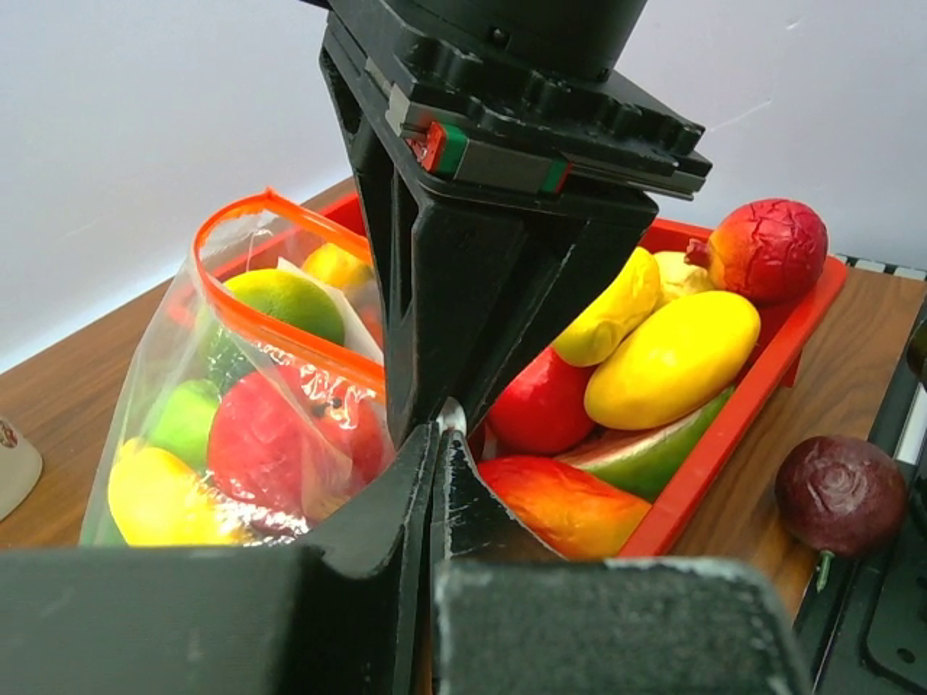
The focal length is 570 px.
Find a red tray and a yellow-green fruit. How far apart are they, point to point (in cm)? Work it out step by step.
Red tray: pixel (790, 325), depth: about 31.9 cm
Yellow-green fruit: pixel (687, 354), depth: about 30.7 cm
Difference across the image: about 6.6 cm
Depth difference = 31.9 - 30.7 = 1.2 cm
Distance = sqrt(difference across the image^2 + depth difference^2) = sqrt(6.6^2 + 1.2^2) = 6.7 cm
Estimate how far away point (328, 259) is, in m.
0.27
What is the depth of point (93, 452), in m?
0.46
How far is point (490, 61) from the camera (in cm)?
10.1
